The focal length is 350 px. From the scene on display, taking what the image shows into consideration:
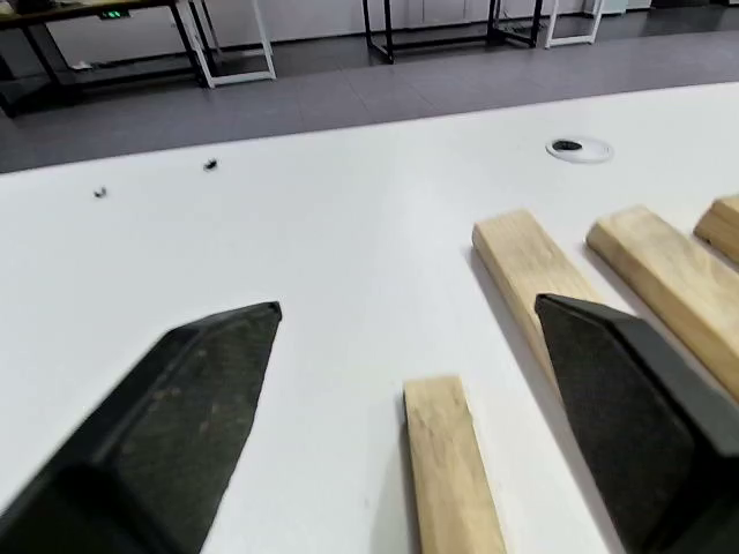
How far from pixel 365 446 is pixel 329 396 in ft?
0.103

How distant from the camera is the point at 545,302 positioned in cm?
9.2

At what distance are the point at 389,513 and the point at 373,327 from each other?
0.321 ft

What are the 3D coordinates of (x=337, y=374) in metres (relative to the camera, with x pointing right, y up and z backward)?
(-0.023, -0.042, -0.185)

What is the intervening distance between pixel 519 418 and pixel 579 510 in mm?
39

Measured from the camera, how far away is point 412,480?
14.9 cm

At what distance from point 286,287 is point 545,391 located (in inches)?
6.67

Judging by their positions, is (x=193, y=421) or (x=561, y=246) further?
(x=561, y=246)

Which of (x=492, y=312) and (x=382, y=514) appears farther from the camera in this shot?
(x=492, y=312)

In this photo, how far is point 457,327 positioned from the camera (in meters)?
0.205

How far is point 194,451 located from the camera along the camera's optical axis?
61mm

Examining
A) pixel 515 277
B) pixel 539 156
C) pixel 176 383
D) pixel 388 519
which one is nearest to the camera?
pixel 176 383

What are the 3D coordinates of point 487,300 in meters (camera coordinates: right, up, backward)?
(0.067, -0.003, -0.221)

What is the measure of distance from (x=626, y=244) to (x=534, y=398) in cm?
12.7

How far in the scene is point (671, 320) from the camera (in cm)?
19.1

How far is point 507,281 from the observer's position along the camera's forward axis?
20.9cm

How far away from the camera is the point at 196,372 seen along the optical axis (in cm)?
6.3

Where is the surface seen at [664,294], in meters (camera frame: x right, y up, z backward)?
(0.158, 0.000, -0.195)

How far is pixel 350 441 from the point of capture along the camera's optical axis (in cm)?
15.9

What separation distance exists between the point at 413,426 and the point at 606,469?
0.306 ft

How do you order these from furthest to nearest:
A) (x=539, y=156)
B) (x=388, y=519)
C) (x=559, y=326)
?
(x=539, y=156) > (x=388, y=519) > (x=559, y=326)

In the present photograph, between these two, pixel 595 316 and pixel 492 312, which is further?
pixel 492 312

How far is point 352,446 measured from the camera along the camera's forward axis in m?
0.157
